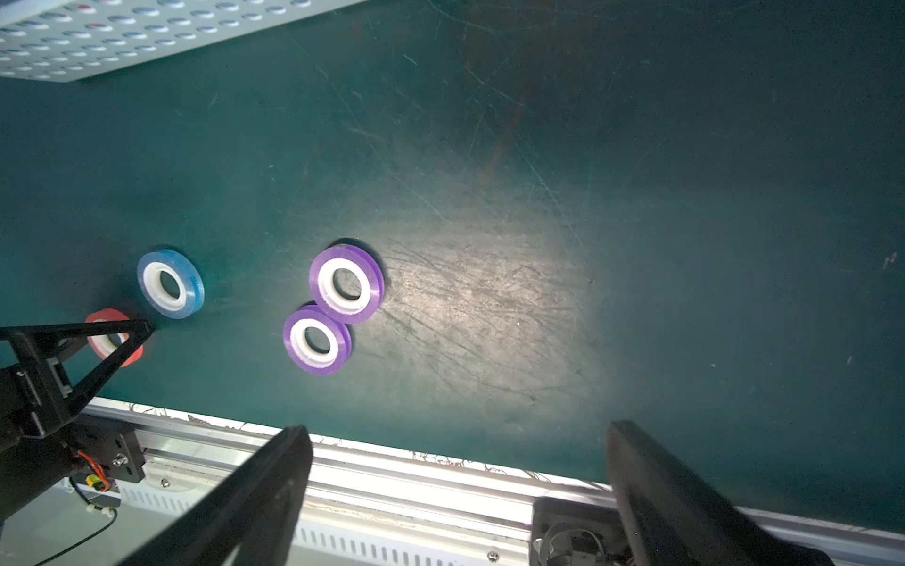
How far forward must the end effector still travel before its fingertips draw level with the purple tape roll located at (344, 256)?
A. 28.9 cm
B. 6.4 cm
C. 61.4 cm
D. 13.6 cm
D.
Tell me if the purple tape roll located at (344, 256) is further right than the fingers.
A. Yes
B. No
B.
